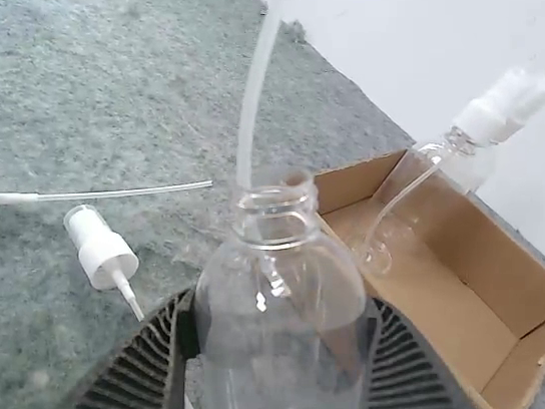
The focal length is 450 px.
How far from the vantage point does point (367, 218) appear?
0.335 meters

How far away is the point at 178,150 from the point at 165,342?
0.688 feet

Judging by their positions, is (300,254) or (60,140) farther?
(60,140)

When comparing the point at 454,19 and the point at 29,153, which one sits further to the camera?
the point at 454,19

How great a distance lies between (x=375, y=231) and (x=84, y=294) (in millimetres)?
199

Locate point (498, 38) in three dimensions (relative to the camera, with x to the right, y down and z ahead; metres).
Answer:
(0.207, -0.152, 0.415)

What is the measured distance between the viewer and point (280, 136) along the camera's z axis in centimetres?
38.0

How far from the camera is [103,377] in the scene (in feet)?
0.308

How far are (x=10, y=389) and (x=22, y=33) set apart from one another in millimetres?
255

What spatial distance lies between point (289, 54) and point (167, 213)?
0.995 ft

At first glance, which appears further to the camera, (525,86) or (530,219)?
(530,219)

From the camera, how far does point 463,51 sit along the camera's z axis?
43.8 centimetres

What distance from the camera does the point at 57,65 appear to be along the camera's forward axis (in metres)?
0.312

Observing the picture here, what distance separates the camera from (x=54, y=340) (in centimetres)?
18.9

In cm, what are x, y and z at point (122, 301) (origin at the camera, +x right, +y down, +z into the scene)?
(-7.0, 4.5, 21.3)

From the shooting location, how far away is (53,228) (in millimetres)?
224

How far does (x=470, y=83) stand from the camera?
17.31 inches
